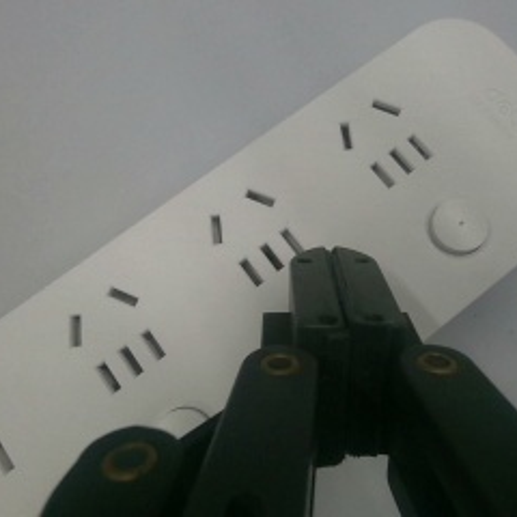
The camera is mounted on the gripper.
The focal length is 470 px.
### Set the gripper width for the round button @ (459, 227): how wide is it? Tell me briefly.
The round button @ (459, 227) measures 0.014 metres across.

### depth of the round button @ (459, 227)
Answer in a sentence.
From the look of it, the round button @ (459, 227) is 0.117 metres from the camera.

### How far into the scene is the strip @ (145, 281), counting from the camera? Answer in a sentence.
From where the picture was taken, the strip @ (145, 281) is about 0.117 metres away.

